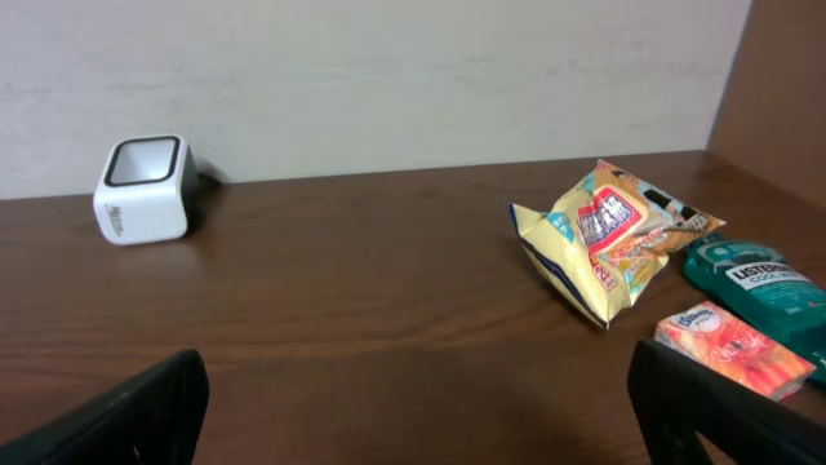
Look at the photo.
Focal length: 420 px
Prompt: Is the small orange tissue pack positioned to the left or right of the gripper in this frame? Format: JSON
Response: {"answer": "right"}

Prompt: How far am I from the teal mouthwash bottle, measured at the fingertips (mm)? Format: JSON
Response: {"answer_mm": 357}

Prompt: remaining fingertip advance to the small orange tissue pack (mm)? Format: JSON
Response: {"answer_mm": 149}

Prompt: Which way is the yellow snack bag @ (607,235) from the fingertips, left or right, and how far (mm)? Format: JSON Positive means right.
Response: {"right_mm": 181}

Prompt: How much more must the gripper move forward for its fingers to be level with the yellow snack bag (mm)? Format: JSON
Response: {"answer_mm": 278}

